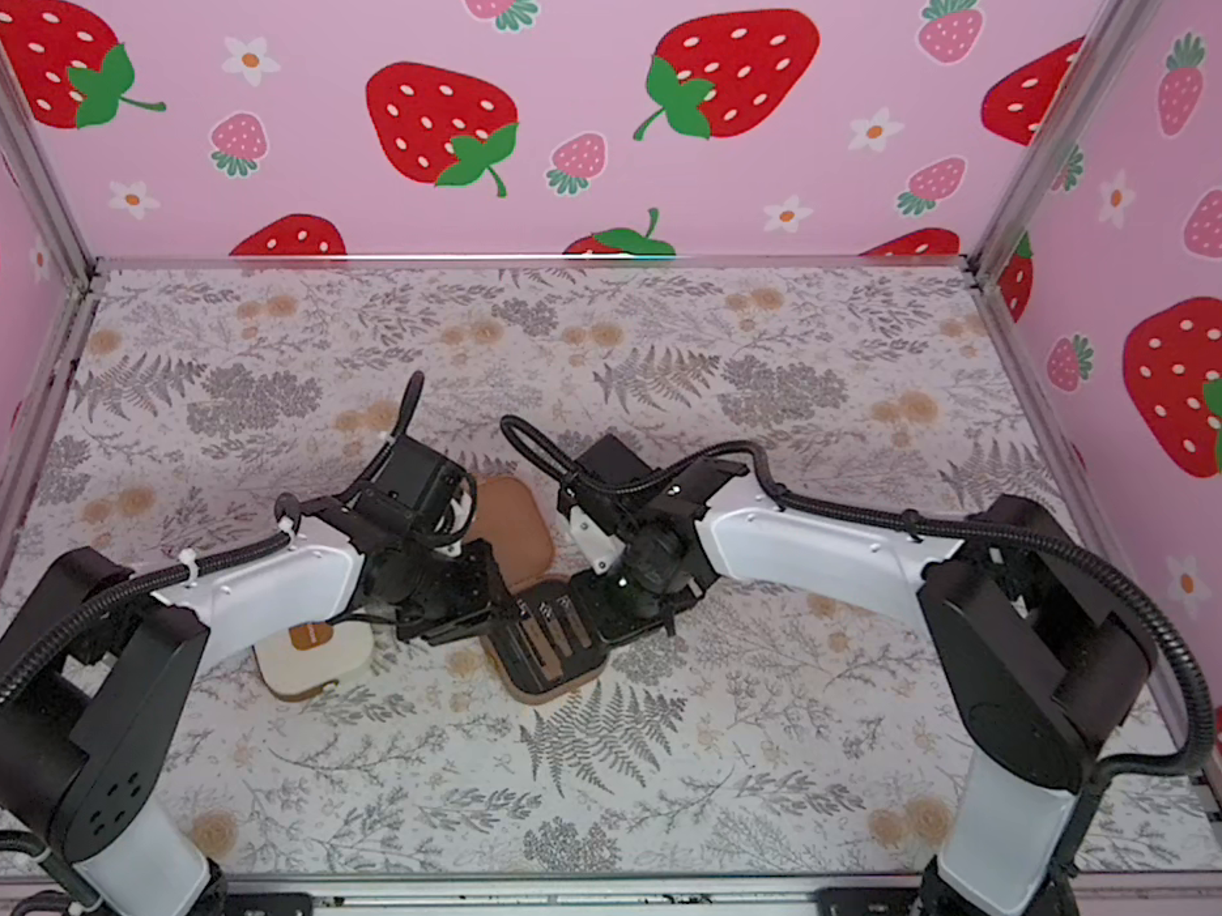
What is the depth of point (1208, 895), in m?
0.789
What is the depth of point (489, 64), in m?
1.055
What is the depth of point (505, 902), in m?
0.781
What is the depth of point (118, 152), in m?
1.131
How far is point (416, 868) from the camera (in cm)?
79.2
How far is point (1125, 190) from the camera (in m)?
1.013
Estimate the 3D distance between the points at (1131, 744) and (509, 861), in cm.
56.7
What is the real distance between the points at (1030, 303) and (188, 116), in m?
1.049
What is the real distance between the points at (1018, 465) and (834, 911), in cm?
52.4
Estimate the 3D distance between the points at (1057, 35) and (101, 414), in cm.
113.6
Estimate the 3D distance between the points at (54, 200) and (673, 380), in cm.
77.8
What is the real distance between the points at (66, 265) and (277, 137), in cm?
34.5
